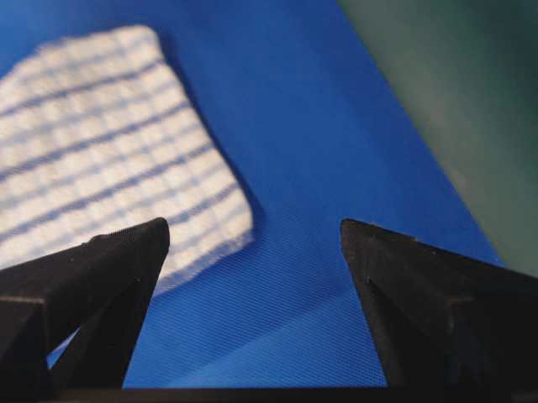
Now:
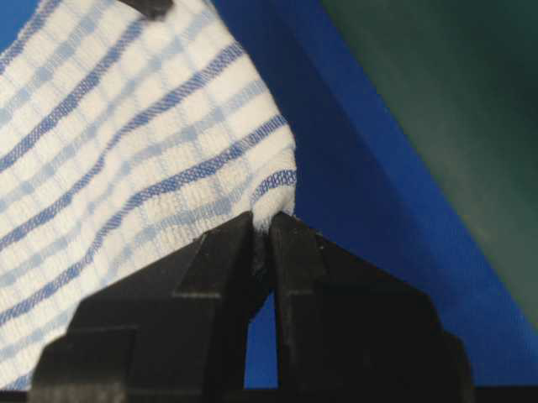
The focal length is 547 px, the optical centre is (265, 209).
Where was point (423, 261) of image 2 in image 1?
[400, 205]
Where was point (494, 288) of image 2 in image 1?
[470, 231]
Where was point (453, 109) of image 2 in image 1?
[435, 58]
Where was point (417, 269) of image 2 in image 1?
[394, 212]
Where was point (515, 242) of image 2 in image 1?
[493, 187]
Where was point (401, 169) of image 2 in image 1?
[382, 116]
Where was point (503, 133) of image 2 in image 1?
[485, 81]
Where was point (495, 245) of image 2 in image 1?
[473, 190]
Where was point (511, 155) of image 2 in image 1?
[492, 103]
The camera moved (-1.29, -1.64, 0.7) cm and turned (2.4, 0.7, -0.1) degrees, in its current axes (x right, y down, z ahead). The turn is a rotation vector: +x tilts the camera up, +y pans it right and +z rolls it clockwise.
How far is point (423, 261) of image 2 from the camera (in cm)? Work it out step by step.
In image 1: (400, 205)
Lens distortion: small
With the camera's turn undone = (400, 205) rotated by (-2.4, -0.7, 0.1) degrees = (393, 228)
Shift in y = 228 − 261 = -33 px
Pixels from centre = 228 − 209 = 19 px
Depth = (focal length × move down − pixels from centre × move ahead) ÷ shift = (547 × (-1.64) − 19 × 0.7) ÷ (-33) = (-897.08 − 13.3) ÷ (-33) = -910.38 ÷ (-33) = 27.6 cm
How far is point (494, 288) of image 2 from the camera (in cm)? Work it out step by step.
In image 1: (470, 231)
Lens distortion: small
With the camera's turn undone = (470, 231) rotated by (-2.4, -0.7, 0.1) degrees = (463, 254)
Shift in y = 254 − 288 = -34 px
Pixels from centre = 254 − 209 = 45 px
Depth = (focal length × move down − pixels from centre × move ahead) ÷ shift = (547 × (-1.64) − 45 × 0.7) ÷ (-34) = (-897.08 − 31.5) ÷ (-34) = -928.58 ÷ (-34) = 27.3 cm
